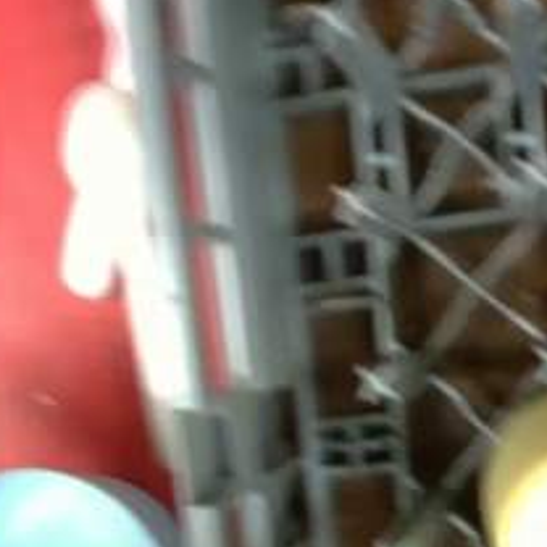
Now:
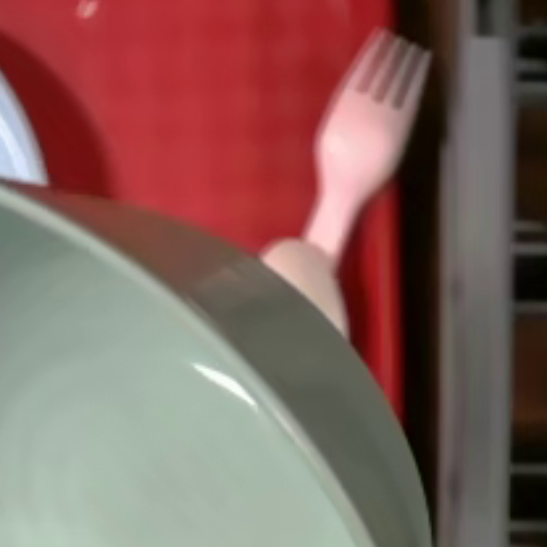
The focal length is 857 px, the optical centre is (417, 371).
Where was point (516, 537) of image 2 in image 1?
[307, 299]
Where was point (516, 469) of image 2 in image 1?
[298, 241]
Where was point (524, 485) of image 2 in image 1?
[310, 255]
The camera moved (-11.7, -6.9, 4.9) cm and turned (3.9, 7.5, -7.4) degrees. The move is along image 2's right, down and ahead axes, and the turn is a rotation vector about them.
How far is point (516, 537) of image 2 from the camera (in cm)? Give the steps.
Same point in image 1: (307, 299)
Lens distortion: small
With the camera's turn undone = (307, 299) rotated by (-3.9, -7.5, 7.4) degrees = (198, 335)
Shift in x = 198 − 516 = -318 px
Pixels from centre = 198 − 417 = -219 px
Depth = (focal length × move right − pixels from centre × move ahead) ÷ shift = (857 × (-11.7) − (-219) × 4.9) ÷ (-318) = (-10026.9 − (-1073.1)) ÷ (-318) = -8953.8 ÷ (-318) = 28.2 cm
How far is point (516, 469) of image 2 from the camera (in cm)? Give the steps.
Same point in image 1: (298, 241)
Lens distortion: small
With the camera's turn undone = (298, 241) rotated by (-3.9, -7.5, 7.4) degrees = (197, 276)
Shift in x = 197 − 516 = -319 px
Pixels from centre = 197 − 417 = -220 px
Depth = (focal length × move right − pixels from centre × move ahead) ÷ shift = (857 × (-11.7) − (-220) × 4.9) ÷ (-319) = (-10026.9 − (-1078)) ÷ (-319) = -8948.9 ÷ (-319) = 28.1 cm
